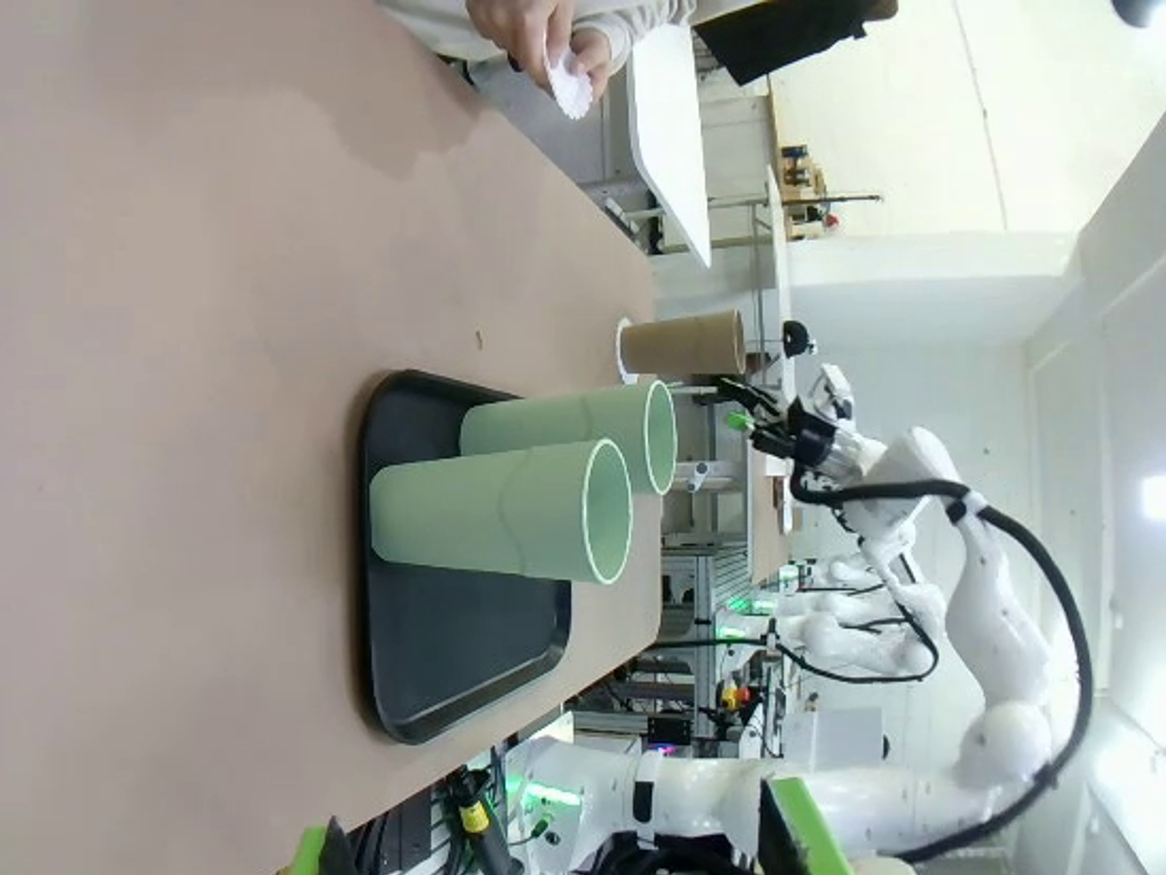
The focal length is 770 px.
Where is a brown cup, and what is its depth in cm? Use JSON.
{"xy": [706, 345], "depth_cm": 96.0}
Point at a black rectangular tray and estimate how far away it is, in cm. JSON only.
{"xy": [455, 638], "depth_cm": 61.3}
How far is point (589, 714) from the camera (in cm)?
236.3
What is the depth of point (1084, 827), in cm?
284.4
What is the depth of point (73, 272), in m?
0.28
